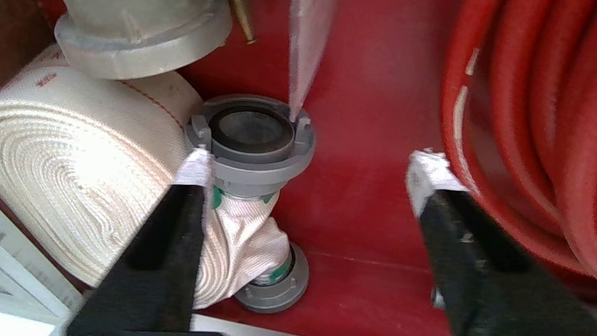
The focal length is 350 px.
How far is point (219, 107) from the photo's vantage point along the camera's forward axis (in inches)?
12.20

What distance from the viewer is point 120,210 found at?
11.67 inches

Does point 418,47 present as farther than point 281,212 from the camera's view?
No

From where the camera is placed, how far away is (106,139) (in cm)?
23.7

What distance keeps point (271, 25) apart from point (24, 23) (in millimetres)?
224

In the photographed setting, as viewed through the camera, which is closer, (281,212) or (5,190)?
(5,190)

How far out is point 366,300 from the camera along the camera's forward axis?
458 millimetres

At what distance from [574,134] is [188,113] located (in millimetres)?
263

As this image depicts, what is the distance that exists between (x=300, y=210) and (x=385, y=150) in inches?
5.56

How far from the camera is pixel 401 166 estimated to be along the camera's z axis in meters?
0.372

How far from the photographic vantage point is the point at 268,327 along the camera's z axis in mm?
430

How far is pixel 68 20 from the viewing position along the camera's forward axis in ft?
0.686

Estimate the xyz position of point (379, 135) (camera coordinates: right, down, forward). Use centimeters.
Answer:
(7.9, -3.1, 34.8)

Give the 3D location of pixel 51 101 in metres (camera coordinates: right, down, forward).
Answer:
(-0.161, -0.044, 0.226)

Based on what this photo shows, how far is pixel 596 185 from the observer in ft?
0.581

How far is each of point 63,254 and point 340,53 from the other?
1.110 ft

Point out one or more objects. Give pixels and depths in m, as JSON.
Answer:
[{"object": "rolled hose", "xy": [76, 165], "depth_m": 0.257}, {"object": "grey coupling", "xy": [250, 137], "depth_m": 0.292}, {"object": "red hose reel", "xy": [560, 115], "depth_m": 0.189}]

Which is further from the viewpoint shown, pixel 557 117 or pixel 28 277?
pixel 28 277
